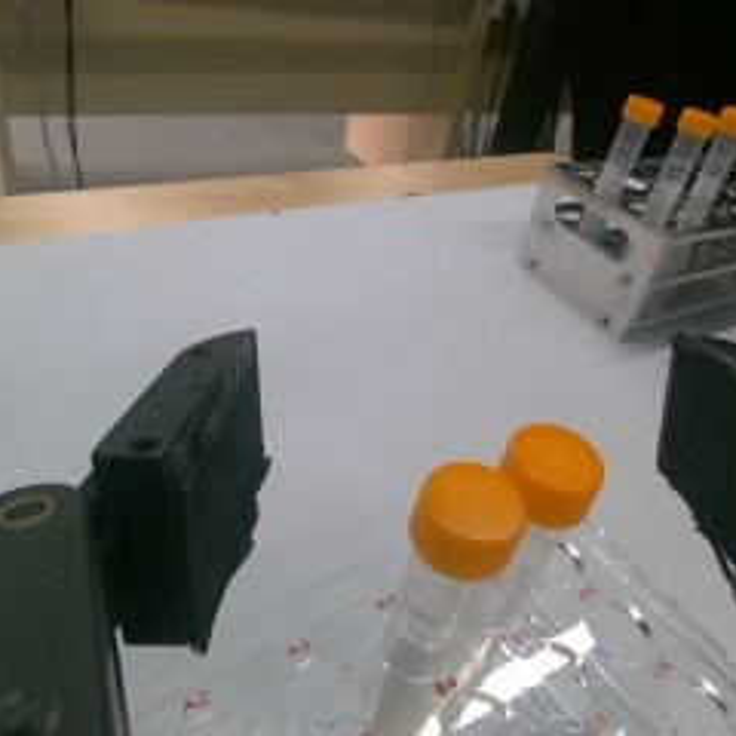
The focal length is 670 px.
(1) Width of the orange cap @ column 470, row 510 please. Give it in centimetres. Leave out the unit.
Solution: 2.0
